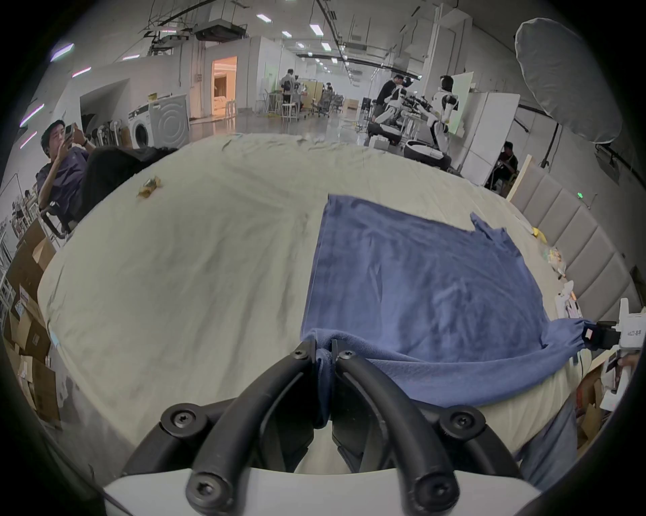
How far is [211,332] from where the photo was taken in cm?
18.8

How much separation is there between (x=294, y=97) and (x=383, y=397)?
637.8cm

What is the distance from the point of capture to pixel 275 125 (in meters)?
3.587

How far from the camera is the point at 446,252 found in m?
0.347

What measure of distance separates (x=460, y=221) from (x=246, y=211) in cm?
56.9

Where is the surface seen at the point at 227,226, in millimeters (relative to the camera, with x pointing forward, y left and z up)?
(314, 171, 58)

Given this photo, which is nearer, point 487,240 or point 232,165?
point 487,240

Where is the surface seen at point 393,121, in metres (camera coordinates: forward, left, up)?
(3.189, -1.473, 2.914)

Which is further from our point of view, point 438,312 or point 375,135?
point 375,135

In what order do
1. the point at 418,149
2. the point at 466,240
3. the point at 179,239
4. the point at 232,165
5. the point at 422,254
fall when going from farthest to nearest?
the point at 418,149 → the point at 232,165 → the point at 466,240 → the point at 422,254 → the point at 179,239

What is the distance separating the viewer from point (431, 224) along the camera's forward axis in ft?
1.327

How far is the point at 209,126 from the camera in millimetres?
3655

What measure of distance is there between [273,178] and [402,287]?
1.323 feet

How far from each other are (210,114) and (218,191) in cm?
749.4

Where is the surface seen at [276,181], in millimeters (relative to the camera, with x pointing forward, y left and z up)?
(450, 117, 196)

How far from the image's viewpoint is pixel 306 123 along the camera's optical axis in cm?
398.8

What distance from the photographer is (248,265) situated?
0.861 ft

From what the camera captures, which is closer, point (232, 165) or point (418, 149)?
point (232, 165)

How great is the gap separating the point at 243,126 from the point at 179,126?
8.055ft

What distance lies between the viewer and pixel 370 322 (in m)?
0.226

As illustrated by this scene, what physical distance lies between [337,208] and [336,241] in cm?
9.5

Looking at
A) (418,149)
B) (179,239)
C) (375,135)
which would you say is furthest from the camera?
(375,135)

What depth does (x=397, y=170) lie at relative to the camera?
65.8cm
